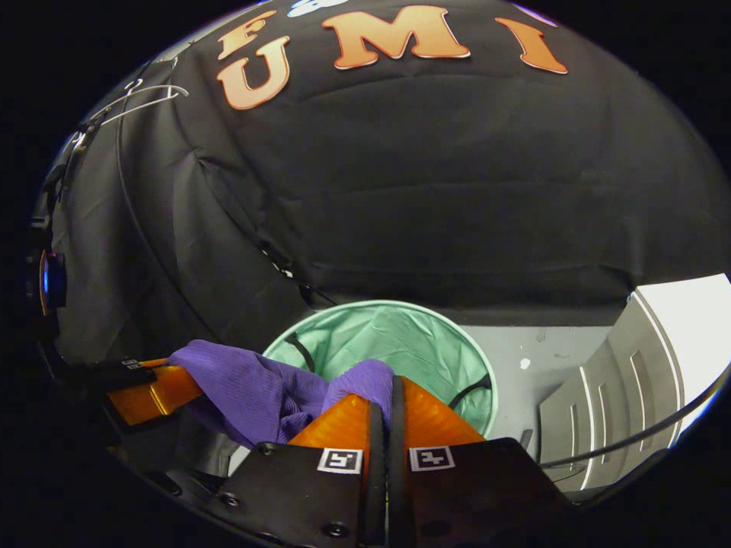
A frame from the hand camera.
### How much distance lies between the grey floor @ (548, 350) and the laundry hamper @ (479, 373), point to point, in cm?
I'd say 78.9 cm.

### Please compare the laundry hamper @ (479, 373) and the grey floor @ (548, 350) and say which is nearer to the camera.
The laundry hamper, by the look of it.

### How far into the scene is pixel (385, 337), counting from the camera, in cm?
Looks like 52.0 cm.

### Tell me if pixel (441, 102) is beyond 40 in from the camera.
No.

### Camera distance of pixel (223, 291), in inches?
Close to 34.2 in.

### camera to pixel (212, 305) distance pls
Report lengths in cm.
Somewhere near 83.9 cm.

